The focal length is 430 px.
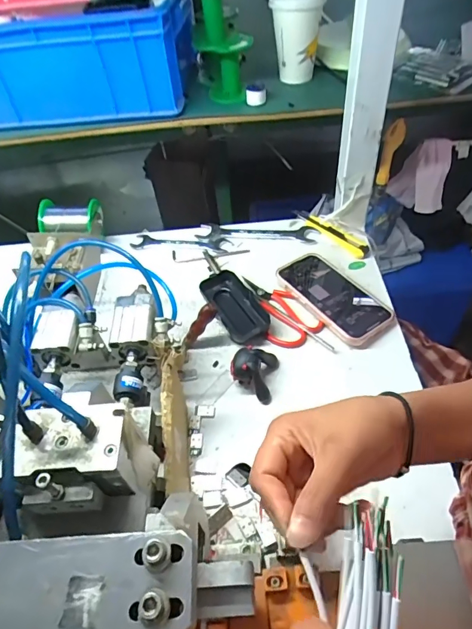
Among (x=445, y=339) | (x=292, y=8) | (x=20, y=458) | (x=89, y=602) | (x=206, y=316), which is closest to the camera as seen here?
(x=89, y=602)

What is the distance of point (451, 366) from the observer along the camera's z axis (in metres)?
0.60

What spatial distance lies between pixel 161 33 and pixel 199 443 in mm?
486

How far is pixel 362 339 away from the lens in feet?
1.60

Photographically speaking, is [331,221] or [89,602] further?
[331,221]

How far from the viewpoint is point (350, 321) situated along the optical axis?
1.669 feet

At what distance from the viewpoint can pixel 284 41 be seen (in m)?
0.62

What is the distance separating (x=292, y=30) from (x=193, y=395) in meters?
0.51

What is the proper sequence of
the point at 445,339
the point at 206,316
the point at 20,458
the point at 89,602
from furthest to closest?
1. the point at 445,339
2. the point at 206,316
3. the point at 20,458
4. the point at 89,602

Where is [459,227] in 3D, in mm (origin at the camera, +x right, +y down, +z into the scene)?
(533, -208, 1019)

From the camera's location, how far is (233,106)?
2.028 feet

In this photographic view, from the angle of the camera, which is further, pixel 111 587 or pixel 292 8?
pixel 292 8

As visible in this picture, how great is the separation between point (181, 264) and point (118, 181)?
152.7 cm

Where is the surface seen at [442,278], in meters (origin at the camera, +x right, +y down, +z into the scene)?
(0.510, -0.088, 1.058)

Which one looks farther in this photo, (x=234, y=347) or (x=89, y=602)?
(x=234, y=347)

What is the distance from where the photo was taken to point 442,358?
607 millimetres

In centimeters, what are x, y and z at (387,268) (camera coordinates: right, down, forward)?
(37.2, -11.4, 105.2)

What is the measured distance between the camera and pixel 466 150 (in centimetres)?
84.4

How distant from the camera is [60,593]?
18.6 centimetres

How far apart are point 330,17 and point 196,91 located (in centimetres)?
32.7

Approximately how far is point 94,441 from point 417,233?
988 millimetres

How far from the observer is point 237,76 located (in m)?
0.63

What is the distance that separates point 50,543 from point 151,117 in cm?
54.7
